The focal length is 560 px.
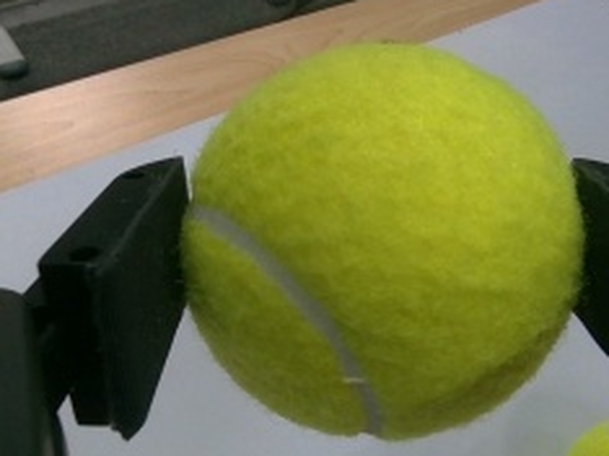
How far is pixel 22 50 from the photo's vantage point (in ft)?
4.84

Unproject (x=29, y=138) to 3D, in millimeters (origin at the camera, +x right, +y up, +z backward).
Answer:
(-177, 58, -376)

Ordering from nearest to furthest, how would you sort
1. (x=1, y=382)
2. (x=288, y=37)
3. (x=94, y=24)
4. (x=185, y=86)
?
(x=1, y=382) → (x=185, y=86) → (x=288, y=37) → (x=94, y=24)

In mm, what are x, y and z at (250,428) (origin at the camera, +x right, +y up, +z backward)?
(-24, -88, -245)

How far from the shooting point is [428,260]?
0.06 meters

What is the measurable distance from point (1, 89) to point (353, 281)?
5.024ft

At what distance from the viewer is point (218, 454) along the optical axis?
237 mm

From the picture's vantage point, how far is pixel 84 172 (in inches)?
13.08

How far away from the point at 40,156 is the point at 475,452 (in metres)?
0.31

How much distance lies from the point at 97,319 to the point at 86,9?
177.7cm

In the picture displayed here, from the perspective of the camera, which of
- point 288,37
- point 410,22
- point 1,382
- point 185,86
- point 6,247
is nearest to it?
point 1,382

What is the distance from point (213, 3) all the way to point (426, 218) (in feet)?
5.95

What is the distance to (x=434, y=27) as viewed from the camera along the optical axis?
519mm

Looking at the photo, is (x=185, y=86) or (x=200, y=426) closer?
(x=200, y=426)

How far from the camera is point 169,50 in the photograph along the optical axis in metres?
1.55

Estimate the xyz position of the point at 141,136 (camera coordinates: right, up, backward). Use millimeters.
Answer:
(-109, 62, -388)

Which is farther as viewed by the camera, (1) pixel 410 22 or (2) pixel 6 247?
(1) pixel 410 22

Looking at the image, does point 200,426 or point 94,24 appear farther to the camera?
point 94,24

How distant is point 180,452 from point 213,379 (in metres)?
0.04

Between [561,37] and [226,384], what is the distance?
1.403ft

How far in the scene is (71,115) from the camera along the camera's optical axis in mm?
394

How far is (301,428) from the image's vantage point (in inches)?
9.74

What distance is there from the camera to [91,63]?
4.835 ft
